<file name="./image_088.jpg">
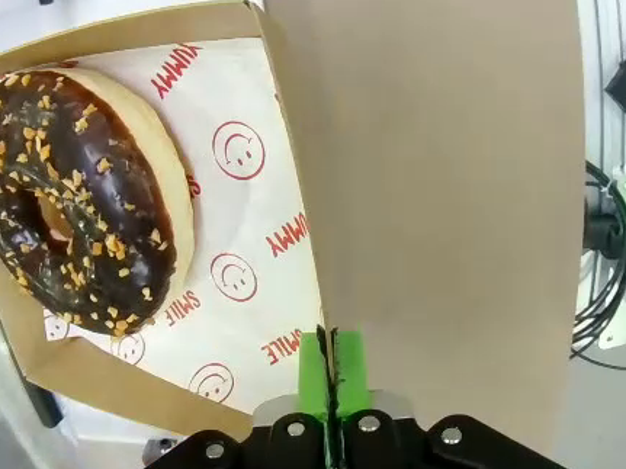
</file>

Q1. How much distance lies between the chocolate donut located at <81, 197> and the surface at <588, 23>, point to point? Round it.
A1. approx. 22in

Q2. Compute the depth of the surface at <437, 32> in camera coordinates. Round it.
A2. approx. 14in

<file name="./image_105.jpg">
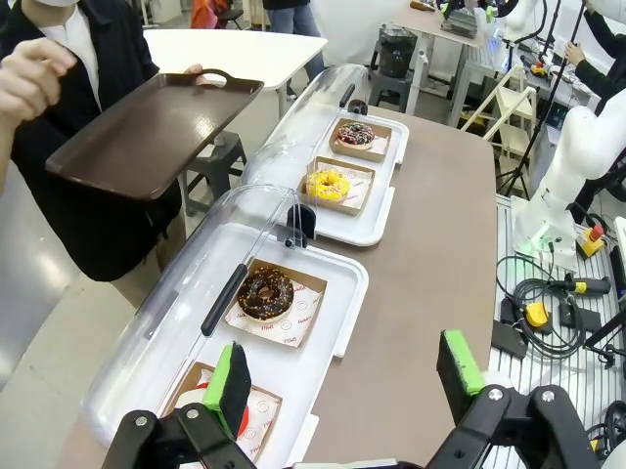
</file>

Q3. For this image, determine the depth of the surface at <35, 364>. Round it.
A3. approx. 50in

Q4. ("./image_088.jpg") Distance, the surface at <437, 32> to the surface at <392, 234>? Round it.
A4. approx. 6in

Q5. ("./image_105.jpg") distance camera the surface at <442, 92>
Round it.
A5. approx. 115in

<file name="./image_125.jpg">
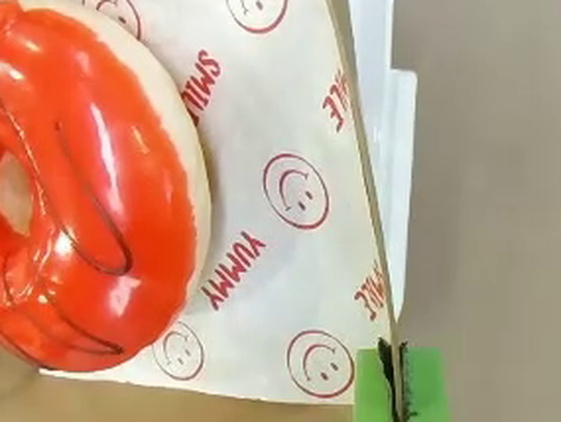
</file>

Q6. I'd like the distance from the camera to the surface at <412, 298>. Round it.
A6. approx. 18in

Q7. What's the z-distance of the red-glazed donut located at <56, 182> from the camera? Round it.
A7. approx. 5in

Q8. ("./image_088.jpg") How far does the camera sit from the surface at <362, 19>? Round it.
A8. approx. 14in

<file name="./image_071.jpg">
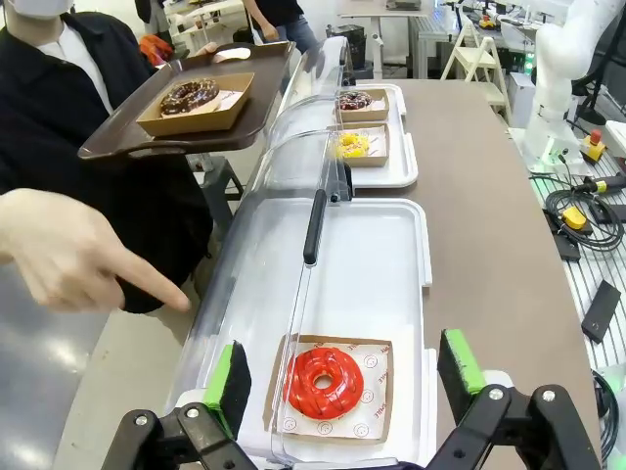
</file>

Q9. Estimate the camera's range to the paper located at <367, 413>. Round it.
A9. approx. 15in

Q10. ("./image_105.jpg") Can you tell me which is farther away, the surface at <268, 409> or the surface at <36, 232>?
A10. the surface at <36, 232>

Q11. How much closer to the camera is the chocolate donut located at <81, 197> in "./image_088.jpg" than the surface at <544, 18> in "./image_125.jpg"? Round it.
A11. 10in

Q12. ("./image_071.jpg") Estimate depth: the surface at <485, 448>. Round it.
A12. approx. 3in

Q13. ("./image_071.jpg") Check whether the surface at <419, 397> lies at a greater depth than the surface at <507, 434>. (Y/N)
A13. Y

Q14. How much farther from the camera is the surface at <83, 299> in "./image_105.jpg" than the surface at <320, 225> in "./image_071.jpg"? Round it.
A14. 47in

